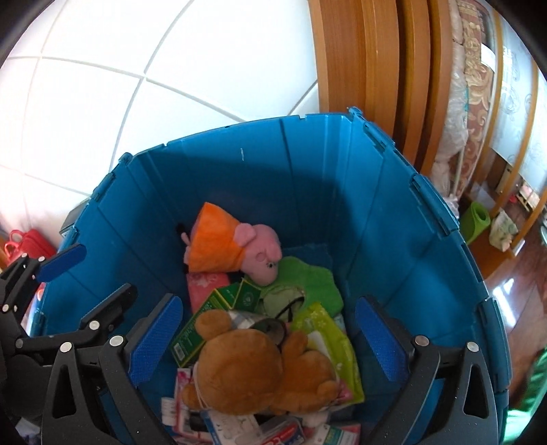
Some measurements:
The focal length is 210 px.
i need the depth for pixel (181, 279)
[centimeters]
around 40.5 centimeters
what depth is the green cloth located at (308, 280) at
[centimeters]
around 40.1 centimeters
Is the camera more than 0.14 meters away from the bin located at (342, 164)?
yes
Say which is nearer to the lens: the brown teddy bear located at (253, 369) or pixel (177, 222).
the brown teddy bear located at (253, 369)
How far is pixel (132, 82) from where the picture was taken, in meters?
around 0.344 meters
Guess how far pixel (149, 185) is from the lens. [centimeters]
around 34.1 centimeters
